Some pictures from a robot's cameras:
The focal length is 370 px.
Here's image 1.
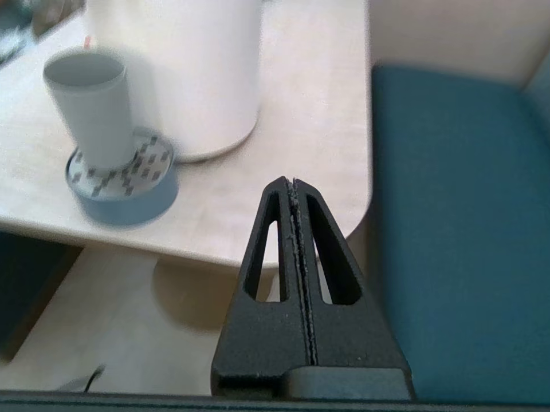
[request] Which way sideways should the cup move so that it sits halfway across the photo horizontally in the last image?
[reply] right
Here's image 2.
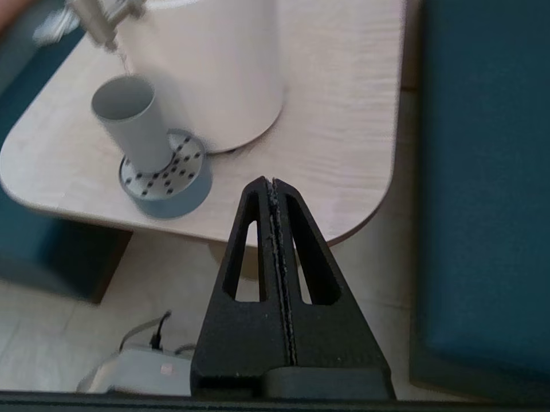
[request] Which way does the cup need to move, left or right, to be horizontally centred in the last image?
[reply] right
